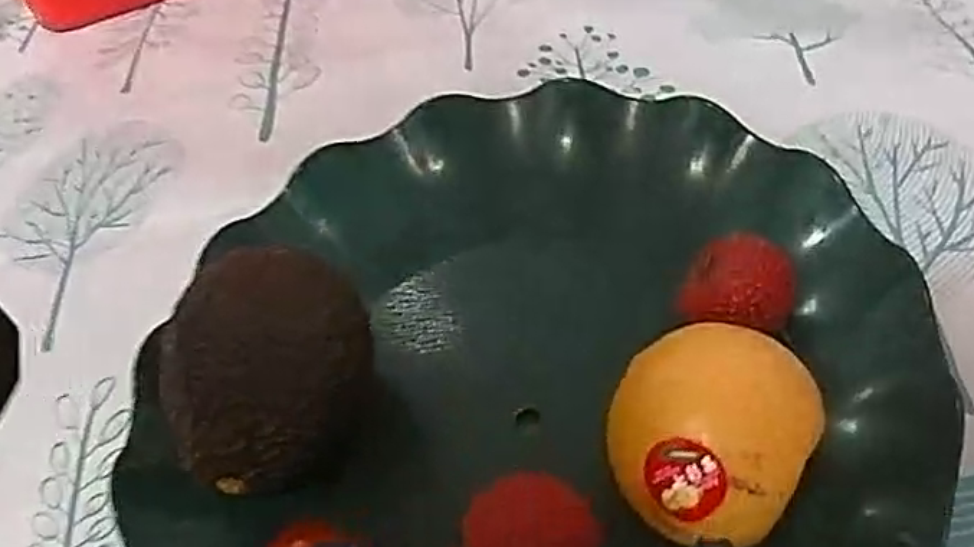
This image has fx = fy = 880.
If you stuck a marker halfway between the avocado and the orange at x=714, y=431, which side of the marker would the orange at x=714, y=431 be on, left or right?
right
Would the orange at x=714, y=431 be cut away before the middle if you cropped the photo bit by bit from its left side?
no
To look directly at the avocado, should a person sharing the camera's viewpoint turn left or right?
left
